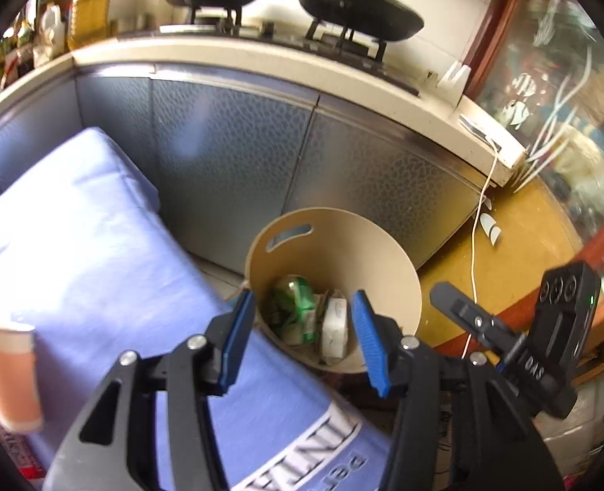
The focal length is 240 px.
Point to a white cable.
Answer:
[473,242]

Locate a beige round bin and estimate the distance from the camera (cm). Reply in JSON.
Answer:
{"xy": [377, 250], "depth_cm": 33.8}

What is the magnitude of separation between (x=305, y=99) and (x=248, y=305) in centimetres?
36.6

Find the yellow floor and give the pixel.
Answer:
[514, 247]

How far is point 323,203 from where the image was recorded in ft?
1.657

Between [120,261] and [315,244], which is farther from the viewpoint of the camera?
[315,244]

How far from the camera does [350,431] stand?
0.143 meters

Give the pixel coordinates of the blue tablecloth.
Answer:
(83, 266)

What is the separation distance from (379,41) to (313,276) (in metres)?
0.582

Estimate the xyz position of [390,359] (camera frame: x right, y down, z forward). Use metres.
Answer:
(0.030, 0.039, 0.072)

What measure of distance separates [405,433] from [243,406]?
13.1 cm

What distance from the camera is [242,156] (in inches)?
18.39

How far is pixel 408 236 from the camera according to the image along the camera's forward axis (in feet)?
1.648

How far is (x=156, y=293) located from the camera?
0.156m

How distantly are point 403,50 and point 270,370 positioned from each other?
927mm

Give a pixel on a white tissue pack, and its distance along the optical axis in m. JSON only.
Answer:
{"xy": [334, 325], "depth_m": 0.334}

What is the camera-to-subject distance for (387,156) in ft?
1.267

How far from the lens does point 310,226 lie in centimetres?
34.6

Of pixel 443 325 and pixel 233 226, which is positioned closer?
pixel 443 325

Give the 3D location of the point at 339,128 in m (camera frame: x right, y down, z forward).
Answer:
(0.064, -0.199, 0.375)

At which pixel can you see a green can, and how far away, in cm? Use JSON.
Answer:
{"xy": [294, 310], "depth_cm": 34.3}

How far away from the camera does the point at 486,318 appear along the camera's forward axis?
12.1 centimetres

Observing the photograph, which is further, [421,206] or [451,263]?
[451,263]
